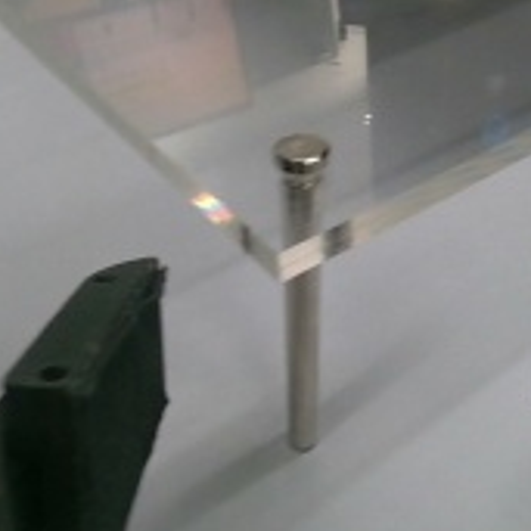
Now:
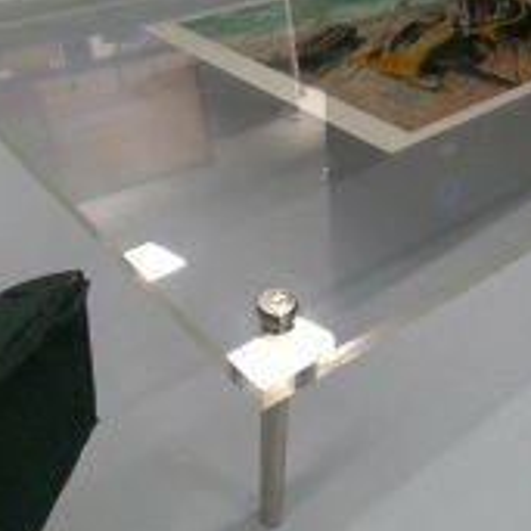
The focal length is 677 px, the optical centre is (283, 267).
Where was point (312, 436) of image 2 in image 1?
[351, 348]
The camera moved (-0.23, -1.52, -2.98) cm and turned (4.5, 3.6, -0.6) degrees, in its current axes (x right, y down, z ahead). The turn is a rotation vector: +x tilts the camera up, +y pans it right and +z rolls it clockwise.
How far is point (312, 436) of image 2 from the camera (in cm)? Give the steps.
Same point in image 1: (351, 348)
Lens distortion: small
Without the rotation = (351, 348) rotated by (-4.5, -3.6, 0.6) degrees = (308, 403)
Parallax in y = 403 - 436 = -33 px
Pixels from centre = 403 - 267 = 136 px
Depth = (focal length * move down - pixels from centre * move ahead) / parallax = (677 * (-1.52) - 136 * (-2.98)) / (-33) = (-1029.04 - (-405.28)) / (-33) = -623.76 / (-33) = 18.9 cm
